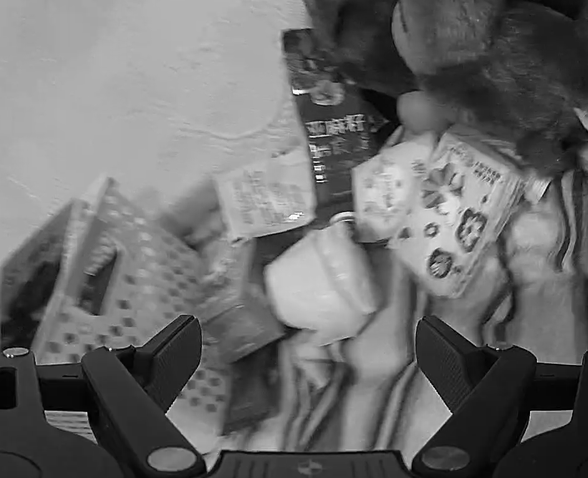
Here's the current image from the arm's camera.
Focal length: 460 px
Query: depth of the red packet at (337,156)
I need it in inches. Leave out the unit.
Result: 12.5
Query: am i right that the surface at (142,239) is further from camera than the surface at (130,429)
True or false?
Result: True.
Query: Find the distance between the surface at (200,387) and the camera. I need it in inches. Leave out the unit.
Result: 12.3
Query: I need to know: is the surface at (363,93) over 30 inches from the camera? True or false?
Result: False.
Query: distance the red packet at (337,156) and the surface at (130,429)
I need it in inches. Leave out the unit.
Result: 10.8
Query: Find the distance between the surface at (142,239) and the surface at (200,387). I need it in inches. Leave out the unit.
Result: 4.8
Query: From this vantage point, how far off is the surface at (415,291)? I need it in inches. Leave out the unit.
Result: 10.3
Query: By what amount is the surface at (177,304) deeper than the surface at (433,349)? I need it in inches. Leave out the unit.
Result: 9.0
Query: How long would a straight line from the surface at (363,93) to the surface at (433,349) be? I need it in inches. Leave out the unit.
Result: 9.7
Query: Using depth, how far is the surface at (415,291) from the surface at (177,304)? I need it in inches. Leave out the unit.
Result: 7.0
